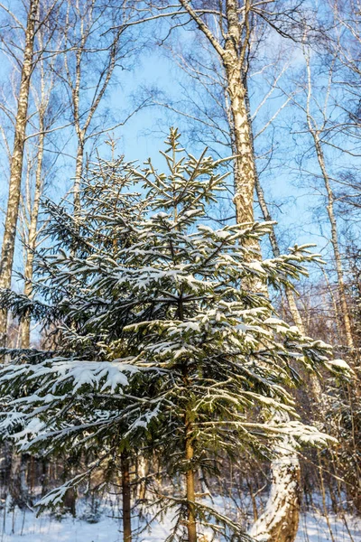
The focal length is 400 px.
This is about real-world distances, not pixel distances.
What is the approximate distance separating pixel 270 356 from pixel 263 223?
1.25m

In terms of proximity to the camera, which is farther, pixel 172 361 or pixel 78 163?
pixel 78 163

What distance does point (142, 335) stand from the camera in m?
3.68

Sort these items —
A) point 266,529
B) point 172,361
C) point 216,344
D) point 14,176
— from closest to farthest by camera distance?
1. point 172,361
2. point 216,344
3. point 266,529
4. point 14,176

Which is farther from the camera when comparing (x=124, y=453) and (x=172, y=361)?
(x=124, y=453)

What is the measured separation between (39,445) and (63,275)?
1446 mm

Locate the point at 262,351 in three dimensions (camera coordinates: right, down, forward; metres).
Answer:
(0.72, 0.71, 3.47)

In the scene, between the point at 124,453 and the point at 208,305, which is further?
the point at 124,453

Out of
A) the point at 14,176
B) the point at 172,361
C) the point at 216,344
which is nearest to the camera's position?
the point at 172,361

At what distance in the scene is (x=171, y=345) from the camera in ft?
10.1

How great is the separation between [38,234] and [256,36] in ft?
28.3

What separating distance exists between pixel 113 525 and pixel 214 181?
8.63m

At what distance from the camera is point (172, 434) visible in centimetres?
356

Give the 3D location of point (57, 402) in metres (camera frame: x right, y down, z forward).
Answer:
(-0.93, 0.99, 2.98)

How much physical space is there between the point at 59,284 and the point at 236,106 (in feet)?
11.8

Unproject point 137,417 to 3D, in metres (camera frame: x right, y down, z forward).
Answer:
(-0.34, 1.18, 3.18)

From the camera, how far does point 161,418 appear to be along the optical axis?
3035 mm

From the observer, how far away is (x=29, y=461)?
10.5 meters

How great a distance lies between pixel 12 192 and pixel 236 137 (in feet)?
13.5

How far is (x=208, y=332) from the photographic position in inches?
122

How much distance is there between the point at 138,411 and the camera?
3.20 metres

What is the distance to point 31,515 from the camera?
9219 millimetres

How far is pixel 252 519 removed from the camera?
773 cm
